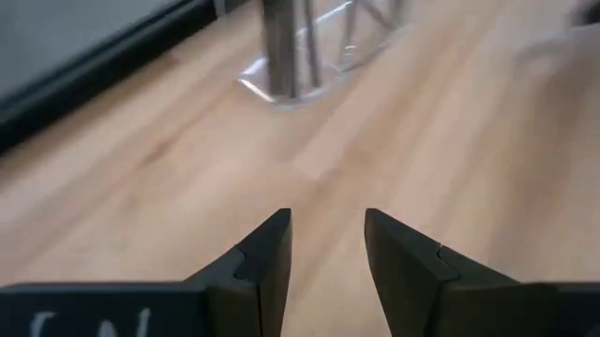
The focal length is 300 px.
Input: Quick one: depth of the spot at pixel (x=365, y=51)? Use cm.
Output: Approx. 23.3 centimeters
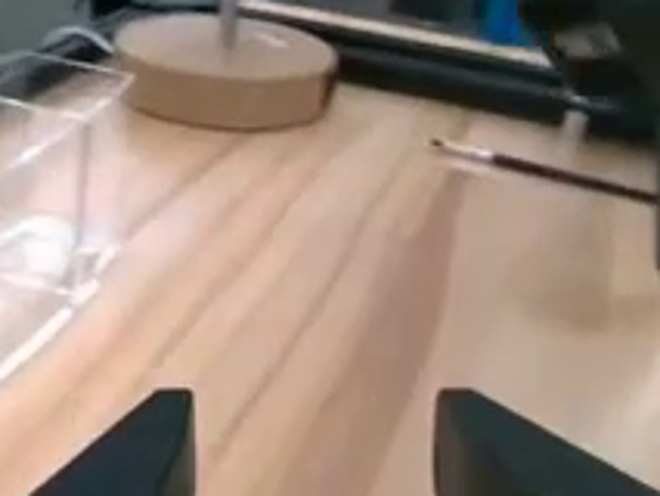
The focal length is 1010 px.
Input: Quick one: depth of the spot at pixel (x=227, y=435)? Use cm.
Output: Approx. 33.0 centimeters
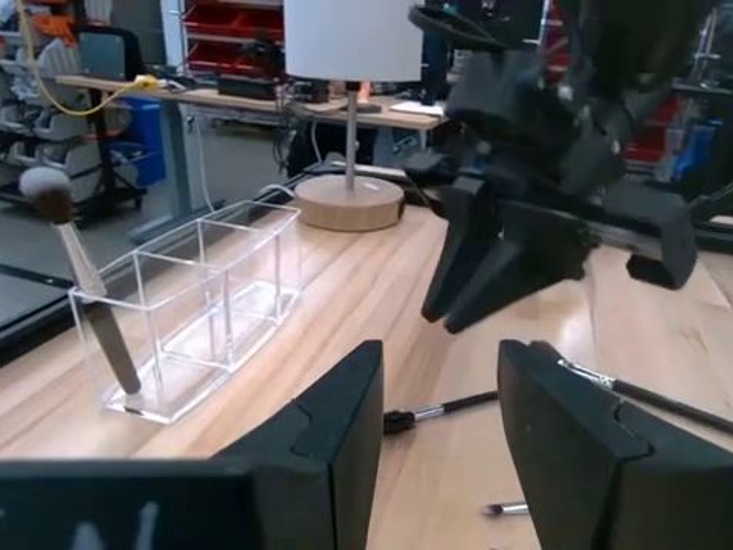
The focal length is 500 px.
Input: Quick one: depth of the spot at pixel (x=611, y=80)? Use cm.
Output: Approx. 25.4 centimeters
